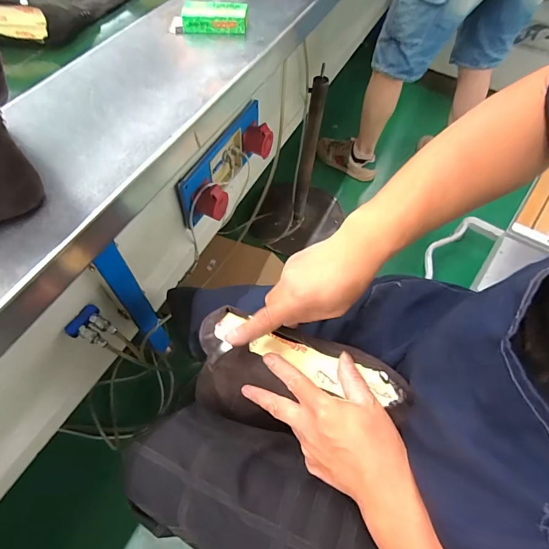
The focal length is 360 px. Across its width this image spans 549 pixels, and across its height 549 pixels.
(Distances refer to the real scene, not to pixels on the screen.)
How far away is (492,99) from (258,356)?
1.161ft

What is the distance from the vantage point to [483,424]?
26.4 cm

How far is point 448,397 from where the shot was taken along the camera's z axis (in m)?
0.30

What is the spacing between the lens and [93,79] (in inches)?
19.06

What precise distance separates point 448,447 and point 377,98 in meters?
1.11

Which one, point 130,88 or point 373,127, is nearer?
point 130,88

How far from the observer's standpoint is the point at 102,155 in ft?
1.36

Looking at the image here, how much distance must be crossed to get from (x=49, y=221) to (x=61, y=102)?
20.4 centimetres

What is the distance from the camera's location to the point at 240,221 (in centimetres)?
129.9

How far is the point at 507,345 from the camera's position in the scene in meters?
0.23

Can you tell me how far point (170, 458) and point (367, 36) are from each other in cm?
170.6

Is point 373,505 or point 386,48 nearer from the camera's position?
point 373,505

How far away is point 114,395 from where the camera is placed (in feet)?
3.02

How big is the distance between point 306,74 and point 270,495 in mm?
1087

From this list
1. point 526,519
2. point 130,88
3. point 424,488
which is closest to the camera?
point 526,519

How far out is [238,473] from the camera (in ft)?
1.33

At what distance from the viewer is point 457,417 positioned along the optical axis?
287 mm

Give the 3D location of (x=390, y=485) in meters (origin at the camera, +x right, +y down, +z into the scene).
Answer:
(0.095, 0.175, 0.311)

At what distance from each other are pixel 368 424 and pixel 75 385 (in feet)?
2.04

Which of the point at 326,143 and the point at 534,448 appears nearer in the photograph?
the point at 534,448

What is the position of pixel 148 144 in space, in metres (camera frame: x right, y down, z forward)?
(-0.158, -0.163, 0.430)

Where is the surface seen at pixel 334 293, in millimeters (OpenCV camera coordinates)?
(57, 18, 352)

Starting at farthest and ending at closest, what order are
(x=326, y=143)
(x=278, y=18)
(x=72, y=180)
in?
(x=326, y=143) > (x=278, y=18) > (x=72, y=180)
